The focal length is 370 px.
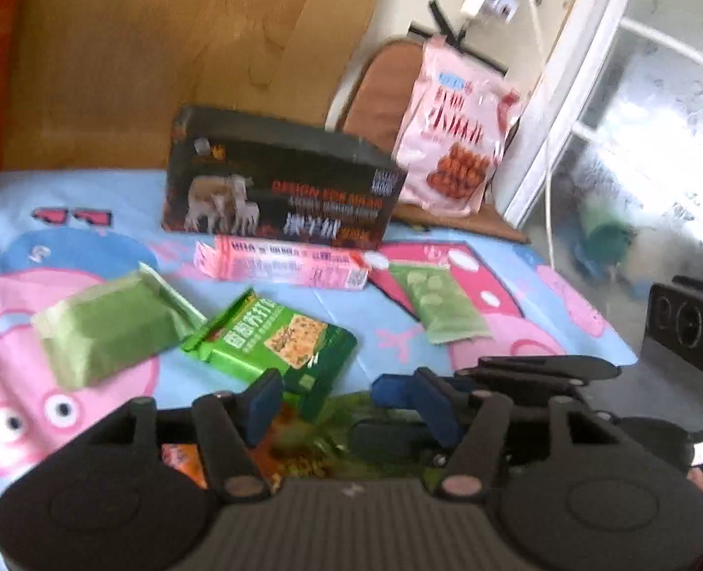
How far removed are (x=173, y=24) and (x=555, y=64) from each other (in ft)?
2.212

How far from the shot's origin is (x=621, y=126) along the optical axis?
1.676ft

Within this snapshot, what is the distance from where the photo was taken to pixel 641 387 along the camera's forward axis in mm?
132

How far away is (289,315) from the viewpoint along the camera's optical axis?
0.207 meters

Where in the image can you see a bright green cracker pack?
(284, 342)

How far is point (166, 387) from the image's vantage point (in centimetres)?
16.4

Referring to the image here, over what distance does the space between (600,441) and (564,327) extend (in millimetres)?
365

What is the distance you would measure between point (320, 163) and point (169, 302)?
0.163m

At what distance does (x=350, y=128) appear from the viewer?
48.4 cm

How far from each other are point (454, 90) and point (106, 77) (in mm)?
421

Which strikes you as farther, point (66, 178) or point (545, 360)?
point (66, 178)

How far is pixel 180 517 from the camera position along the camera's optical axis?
0.156 ft

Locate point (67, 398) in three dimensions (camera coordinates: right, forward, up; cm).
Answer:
(-13.7, 13.2, -5.4)

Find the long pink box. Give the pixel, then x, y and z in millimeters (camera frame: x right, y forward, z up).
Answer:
[284, 263], at (-46, 254, 16)

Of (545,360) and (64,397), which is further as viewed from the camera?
(545,360)

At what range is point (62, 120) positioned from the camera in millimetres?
284

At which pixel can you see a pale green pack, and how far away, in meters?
(106, 332), 0.149 meters

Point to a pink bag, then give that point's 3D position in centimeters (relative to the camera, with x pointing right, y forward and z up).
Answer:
(457, 134), at (14.1, 44.6, 20.1)

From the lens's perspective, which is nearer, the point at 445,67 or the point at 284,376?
the point at 284,376

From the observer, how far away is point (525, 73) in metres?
0.565

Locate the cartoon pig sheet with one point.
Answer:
(22, 297)

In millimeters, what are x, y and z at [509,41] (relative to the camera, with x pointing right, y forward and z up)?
(277, 499, 430)
